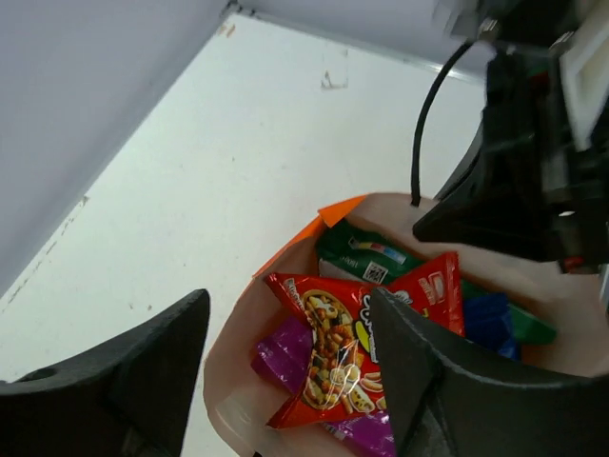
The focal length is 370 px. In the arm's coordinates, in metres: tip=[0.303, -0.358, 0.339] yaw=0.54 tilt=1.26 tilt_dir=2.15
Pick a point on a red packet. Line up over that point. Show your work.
Red packet: at (344, 355)
Spot straight below the gripper: (316, 334)
Offset right in the picture ≈ 0.019 m
Offset up in the picture ≈ -0.014 m
Picture right, in the arm's axes = (cos(yaw), sin(yaw)) = (cos(0.54), sin(0.54)) = (0.858, 0.514)
Picture up, in the arm's axes = (-sin(yaw), cos(yaw)) = (-0.514, 0.858)
Move = offset right · picture right + offset up · picture up = 0.019 · (0.858, 0.514) + (-0.014) · (-0.514, 0.858) = (0.023, -0.002) m
New position = tip + move = (0.303, -0.358) + (0.023, -0.002) = (0.326, -0.360) m
Distance to move = √(0.023² + (-0.002)²) = 0.023 m
Lined up before moving (within 0.02 m)? 0.023 ≥ 0.02, so no
